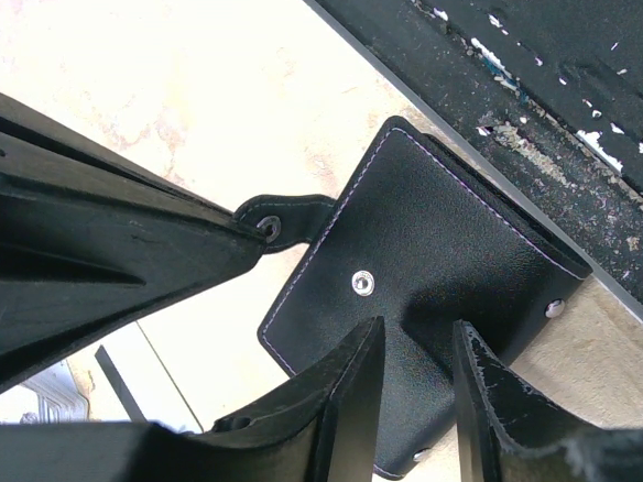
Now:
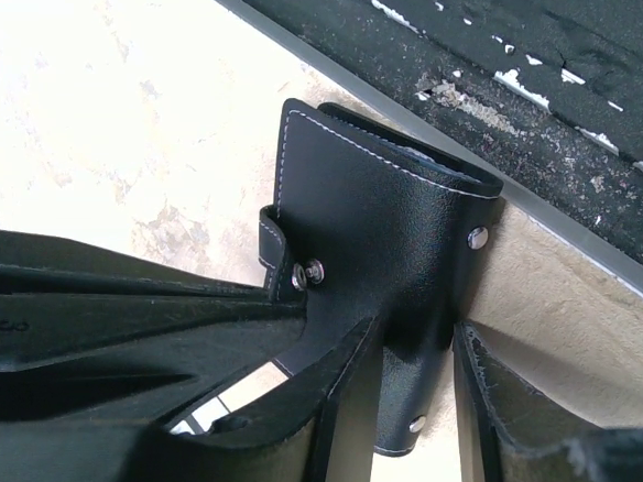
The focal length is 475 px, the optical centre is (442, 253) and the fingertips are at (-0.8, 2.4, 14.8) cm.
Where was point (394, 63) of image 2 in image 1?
[462, 95]
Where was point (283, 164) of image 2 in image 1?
[364, 173]
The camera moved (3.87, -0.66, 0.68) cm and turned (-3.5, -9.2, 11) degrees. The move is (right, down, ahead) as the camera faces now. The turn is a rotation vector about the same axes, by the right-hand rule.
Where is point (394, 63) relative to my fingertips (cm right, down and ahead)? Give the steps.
Match in image 1: (462, 95)
Lens distortion: small
Corrected for the turn = (462, 95) rotated by (3.5, 9.2, -11) degrees = (506, 51)
Disparity in x = 506 - 394 = 112 px
Pixels from centre = 506 - 442 = 64 px
Depth = (focal length * move right - pixels from centre * move ahead) / disparity = (475 * 3.87 - 64 * 0.68) / 112 = (1838.25 - 43.52) / 112 = 1794.73 / 112 = 16.0 cm
Right of the camera = (x - centre x) * depth / focal length = (394 - 442) * 16.0 / 475 = -1.6 cm
Down from the camera = (y - centre y) * depth / focal length = (63 - 253) * 16.0 / 475 = -6.4 cm
From the fingertips = (right, down, depth) - fingertips = (-1.6, -6.4, 16.0) - (-0.8, 2.4, 14.8) = (-0.8, -8.8, 1.2) cm
Between the fingers? no
